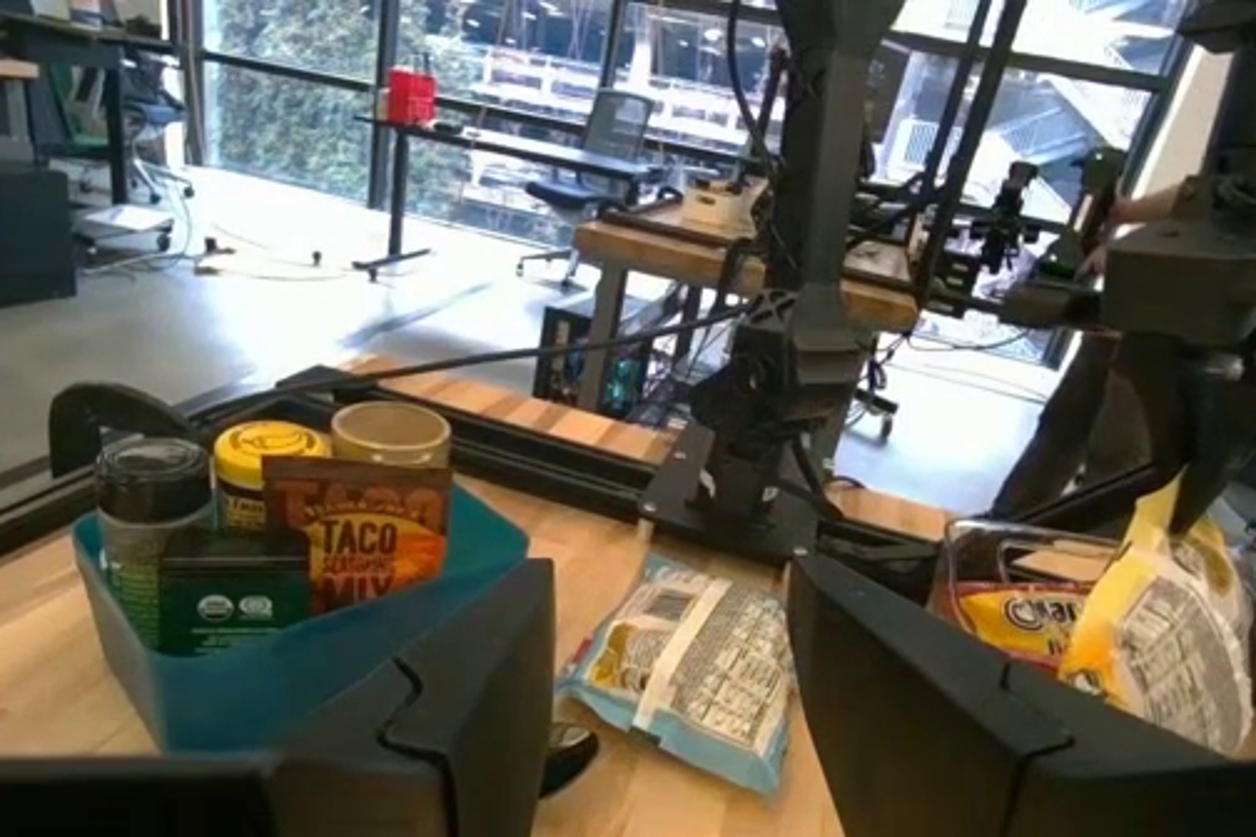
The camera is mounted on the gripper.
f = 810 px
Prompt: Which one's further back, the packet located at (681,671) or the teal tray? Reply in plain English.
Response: Of the packet located at (681,671) and the teal tray, the more remote from the camera is the packet.

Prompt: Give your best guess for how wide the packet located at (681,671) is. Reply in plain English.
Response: A grasp on the packet located at (681,671) requires a jaw opening of about 10.1 cm.

